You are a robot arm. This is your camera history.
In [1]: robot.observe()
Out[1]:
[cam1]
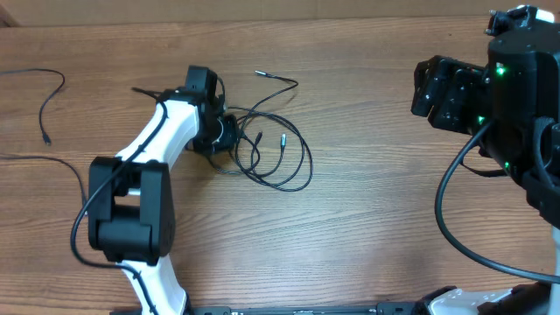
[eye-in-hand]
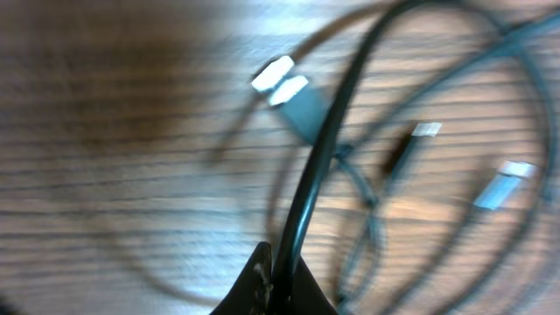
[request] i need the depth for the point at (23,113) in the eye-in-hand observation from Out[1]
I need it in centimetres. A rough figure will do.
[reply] Approximately 9 cm.
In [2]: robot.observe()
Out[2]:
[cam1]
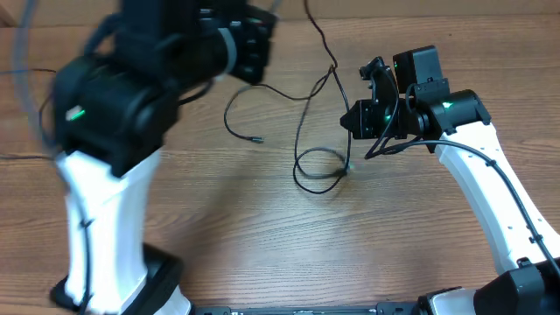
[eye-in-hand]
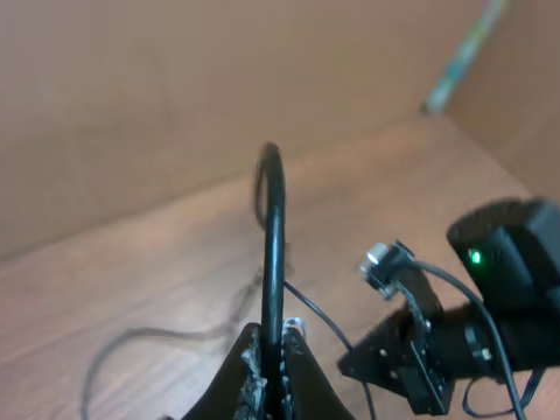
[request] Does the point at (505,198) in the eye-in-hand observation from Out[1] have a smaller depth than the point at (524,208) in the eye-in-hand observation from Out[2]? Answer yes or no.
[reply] Yes.
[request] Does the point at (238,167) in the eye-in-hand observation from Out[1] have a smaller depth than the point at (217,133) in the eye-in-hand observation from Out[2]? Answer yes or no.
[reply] Yes.
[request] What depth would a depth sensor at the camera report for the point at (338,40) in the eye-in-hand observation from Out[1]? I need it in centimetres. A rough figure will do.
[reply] Approximately 11 cm.
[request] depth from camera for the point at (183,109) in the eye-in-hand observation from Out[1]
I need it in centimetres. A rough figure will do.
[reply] Approximately 10 cm.
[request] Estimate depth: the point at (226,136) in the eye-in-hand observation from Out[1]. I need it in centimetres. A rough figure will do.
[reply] Approximately 11 cm.
